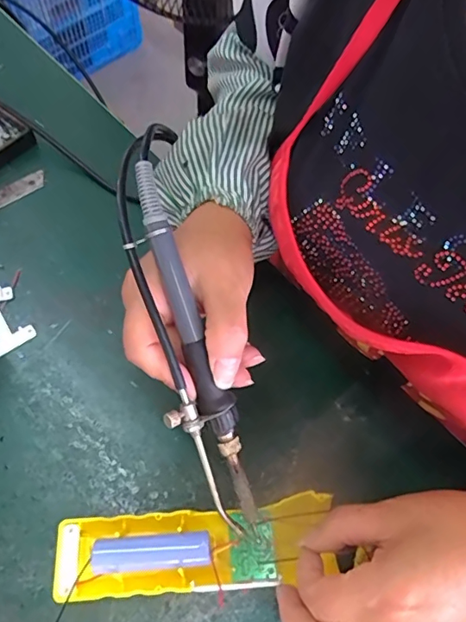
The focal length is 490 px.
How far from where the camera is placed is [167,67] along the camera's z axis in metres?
1.48

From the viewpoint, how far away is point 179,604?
287mm

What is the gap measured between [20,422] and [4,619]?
0.11 meters

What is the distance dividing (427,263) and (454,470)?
0.15 meters

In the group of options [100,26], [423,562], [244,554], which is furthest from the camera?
[100,26]

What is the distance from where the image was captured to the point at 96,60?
1.58 meters

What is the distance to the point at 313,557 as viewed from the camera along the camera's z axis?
10.38 inches

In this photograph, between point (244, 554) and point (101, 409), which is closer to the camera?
point (244, 554)

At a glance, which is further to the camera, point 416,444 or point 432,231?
point 416,444

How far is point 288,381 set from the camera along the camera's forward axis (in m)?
0.35

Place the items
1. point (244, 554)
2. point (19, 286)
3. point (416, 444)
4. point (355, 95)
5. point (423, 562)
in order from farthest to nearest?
point (19, 286) > point (416, 444) > point (244, 554) > point (355, 95) > point (423, 562)

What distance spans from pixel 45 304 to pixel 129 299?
0.14 m

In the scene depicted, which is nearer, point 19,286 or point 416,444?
point 416,444

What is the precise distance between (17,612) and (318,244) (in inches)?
10.67

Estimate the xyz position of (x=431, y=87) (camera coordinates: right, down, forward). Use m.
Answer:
(0.084, -0.094, 0.206)

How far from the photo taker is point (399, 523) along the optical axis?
24.0cm

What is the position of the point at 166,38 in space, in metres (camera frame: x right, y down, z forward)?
(-0.200, -0.815, 1.469)

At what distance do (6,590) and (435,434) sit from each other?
0.28m

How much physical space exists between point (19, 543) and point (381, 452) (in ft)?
0.78

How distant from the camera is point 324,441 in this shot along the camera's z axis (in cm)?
33.6

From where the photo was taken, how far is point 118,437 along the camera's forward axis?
32.9 cm

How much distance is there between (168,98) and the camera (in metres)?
1.49

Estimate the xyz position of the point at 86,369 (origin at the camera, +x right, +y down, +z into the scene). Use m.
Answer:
(-0.104, 0.041, 0.349)
